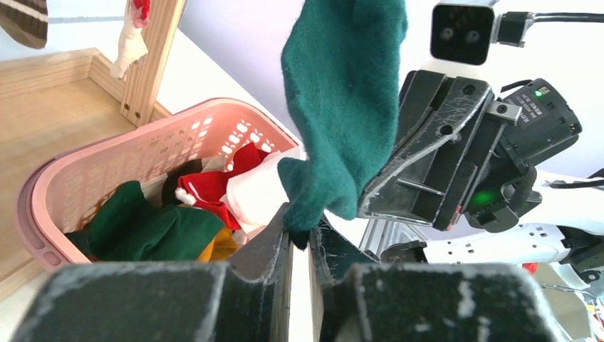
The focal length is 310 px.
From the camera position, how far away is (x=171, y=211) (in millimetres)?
320

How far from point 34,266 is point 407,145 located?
1.186 feet

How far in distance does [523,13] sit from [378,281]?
0.236m

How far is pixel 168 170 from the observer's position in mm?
406

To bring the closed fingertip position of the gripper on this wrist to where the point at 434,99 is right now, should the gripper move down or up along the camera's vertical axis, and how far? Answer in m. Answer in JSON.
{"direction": "up", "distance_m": 0.068}

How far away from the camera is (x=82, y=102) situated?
473 mm

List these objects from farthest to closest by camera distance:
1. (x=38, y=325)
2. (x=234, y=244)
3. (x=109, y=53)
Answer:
(x=109, y=53), (x=234, y=244), (x=38, y=325)

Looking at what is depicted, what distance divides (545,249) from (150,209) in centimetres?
53.2

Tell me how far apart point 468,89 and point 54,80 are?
55.1cm

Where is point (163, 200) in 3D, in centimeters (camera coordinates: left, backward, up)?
(19.5, -42.5, -4.0)

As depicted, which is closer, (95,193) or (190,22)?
(95,193)

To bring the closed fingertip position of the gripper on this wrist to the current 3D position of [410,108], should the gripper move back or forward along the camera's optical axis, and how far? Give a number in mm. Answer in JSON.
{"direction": "forward", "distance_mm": 60}

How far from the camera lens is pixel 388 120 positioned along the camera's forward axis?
13.0cm

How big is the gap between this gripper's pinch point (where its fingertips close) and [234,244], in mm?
261

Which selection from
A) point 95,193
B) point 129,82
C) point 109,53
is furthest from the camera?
point 109,53

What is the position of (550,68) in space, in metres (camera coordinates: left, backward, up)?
(-0.490, -0.602, 0.205)

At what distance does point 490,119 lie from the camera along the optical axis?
0.206m

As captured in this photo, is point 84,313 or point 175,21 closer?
point 84,313

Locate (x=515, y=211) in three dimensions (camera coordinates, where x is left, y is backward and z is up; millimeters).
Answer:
(-208, -298, -39)

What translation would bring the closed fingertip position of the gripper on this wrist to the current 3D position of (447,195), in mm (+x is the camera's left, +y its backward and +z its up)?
(-99, -56, 2)

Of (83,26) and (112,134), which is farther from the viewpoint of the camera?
(83,26)

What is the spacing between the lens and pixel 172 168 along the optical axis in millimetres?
410

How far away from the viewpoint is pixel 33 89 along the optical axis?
1.423 ft

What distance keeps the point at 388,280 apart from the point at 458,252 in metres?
0.512

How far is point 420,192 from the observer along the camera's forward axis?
0.684ft

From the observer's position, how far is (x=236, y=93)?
28.98 inches

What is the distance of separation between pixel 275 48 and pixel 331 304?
30.05 inches
